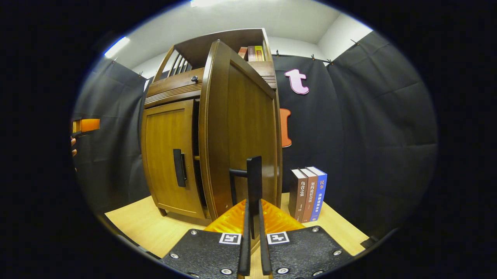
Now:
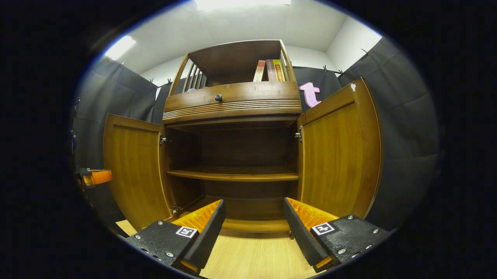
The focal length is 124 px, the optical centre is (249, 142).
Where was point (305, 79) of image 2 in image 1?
[291, 67]
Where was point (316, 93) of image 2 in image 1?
[302, 79]
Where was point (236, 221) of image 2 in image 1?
hidden
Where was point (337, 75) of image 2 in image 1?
[325, 64]
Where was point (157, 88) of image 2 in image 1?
[145, 81]
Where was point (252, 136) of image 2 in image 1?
hidden
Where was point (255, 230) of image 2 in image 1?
hidden
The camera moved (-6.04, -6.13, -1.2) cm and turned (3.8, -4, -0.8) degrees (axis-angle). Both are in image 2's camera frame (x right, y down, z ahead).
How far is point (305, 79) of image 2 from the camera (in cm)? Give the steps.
Same point in image 1: (291, 67)
Lens distortion: too large to triangulate
Depth by eye: about 96.3 cm
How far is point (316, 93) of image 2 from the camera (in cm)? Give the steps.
Same point in image 1: (302, 79)
Lens distortion: too large to triangulate
Depth by eye: about 93.1 cm
